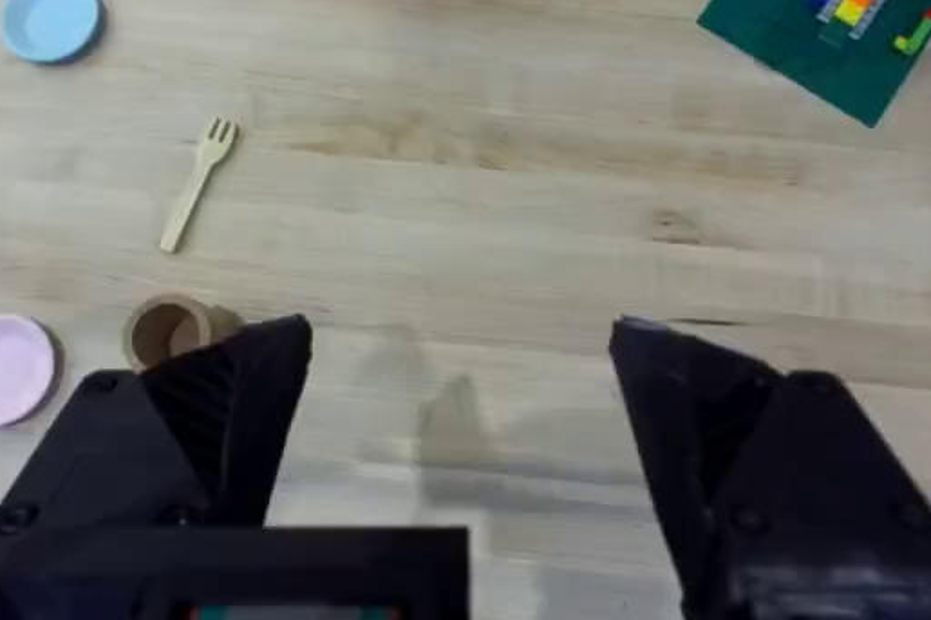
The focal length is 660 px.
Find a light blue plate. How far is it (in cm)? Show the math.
Pixel: (49, 22)
Endpoints: (2, 18), (100, 18)
Apparent span = 100 − 2 = 98 px
Real span ≈ 8.0 cm
Distance = focal length × real span ÷ apparent span = 660 × 8.0 ÷ 98 = 53.9 cm
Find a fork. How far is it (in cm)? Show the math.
Pixel: (219, 138)
Endpoints: (160, 246), (227, 122)
Apparent span = √((227 − 160)² + (246 − 122)²) = 141 px
Real span ≈ 11.0 cm
Distance = focal length × real span ÷ apparent span = 660 × 11.0 ÷ 141 = 51.5 cm
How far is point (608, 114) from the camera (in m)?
0.517
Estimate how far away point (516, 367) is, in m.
0.475
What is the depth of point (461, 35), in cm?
53.3
